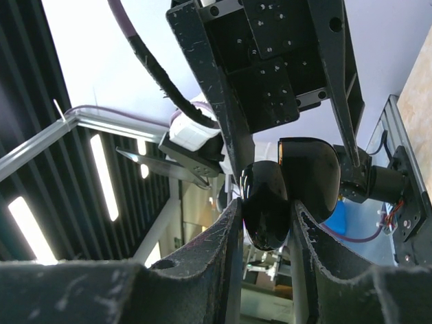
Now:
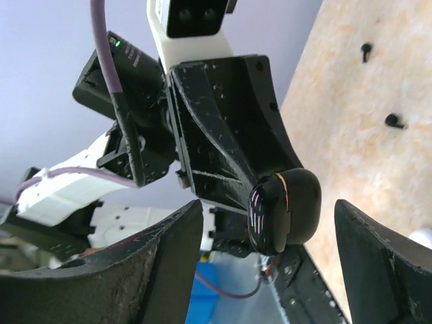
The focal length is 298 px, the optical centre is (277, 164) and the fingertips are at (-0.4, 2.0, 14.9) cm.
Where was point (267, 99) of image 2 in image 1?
[329, 14]
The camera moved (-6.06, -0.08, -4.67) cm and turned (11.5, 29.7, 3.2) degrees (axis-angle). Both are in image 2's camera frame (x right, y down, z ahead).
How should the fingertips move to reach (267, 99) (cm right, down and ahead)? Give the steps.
Match in image 1: (329, 14)
Lens distortion: small
Corrected for the turn = (329, 14) rotated by (-11.5, -29.7, -3.2) degrees = (164, 80)
Parallax in x = 164 - 267 = -103 px
Pixels from centre = 164 - 277 = -113 px
Depth = (focal length · move right - pixels from centre · move ahead) / parallax = (298 · (-6.06) - (-113) · (-4.67)) / (-103) = (-1805.88 - 527.71) / (-103) = -2333.59 / (-103) = 22.7 cm
Right of the camera = (x - centre x) · depth / focal length = (267 - 277) · 22.7 / 298 = -0.8 cm
Down from the camera = (y - centre y) · depth / focal length = (99 - 164) · 22.7 / 298 = -5.0 cm
From the fingertips = (right, down, depth) - fingertips = (-0.8, -5.0, 22.7) - (-0.4, 2.0, 14.9) = (-0.4, -7.0, 7.8) cm
Between the fingers? no
